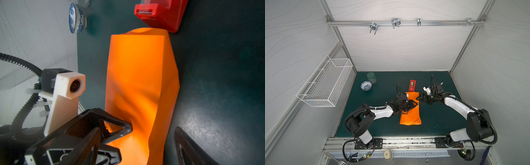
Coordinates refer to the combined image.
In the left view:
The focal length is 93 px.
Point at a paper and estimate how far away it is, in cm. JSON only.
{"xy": [136, 71], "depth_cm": 13.8}
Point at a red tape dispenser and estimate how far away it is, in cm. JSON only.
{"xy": [160, 14], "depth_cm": 12.9}
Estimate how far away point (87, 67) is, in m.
0.51
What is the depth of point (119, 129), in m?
0.17
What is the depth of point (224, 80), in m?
0.13
